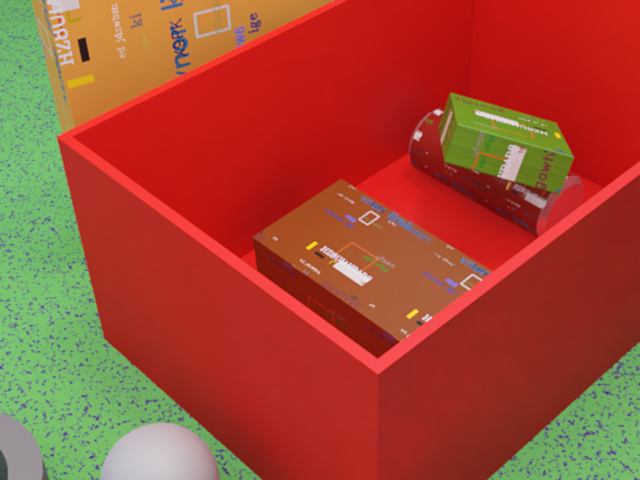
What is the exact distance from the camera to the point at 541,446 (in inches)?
25.31

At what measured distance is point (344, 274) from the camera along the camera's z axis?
27.27 inches

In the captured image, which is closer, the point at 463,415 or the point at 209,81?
the point at 463,415

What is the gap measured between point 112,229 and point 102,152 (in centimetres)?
5.1

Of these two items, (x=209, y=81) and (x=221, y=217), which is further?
(x=221, y=217)

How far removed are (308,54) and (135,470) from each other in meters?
0.31

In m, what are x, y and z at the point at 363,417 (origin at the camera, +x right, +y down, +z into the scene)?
(0.021, 0.084, 0.495)

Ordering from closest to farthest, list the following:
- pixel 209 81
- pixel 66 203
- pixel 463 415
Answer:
pixel 463 415, pixel 209 81, pixel 66 203

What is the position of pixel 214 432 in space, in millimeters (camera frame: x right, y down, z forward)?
(-65, 119, 651)

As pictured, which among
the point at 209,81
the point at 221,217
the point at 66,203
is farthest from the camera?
the point at 66,203

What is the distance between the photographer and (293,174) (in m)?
0.77

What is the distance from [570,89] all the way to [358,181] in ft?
0.58

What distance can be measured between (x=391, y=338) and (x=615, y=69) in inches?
10.81

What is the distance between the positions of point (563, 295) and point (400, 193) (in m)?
0.27

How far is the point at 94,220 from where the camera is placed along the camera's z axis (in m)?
0.63

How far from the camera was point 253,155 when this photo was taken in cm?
73.2

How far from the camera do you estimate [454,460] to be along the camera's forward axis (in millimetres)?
575

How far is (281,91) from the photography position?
721 mm

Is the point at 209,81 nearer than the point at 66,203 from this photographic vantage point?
Yes

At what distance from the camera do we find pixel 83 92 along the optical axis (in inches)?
26.89

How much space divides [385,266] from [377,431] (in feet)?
0.71

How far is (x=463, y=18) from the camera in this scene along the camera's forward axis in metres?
0.83

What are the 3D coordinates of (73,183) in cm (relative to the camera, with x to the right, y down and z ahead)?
(-14.7, -3.4, 62.7)
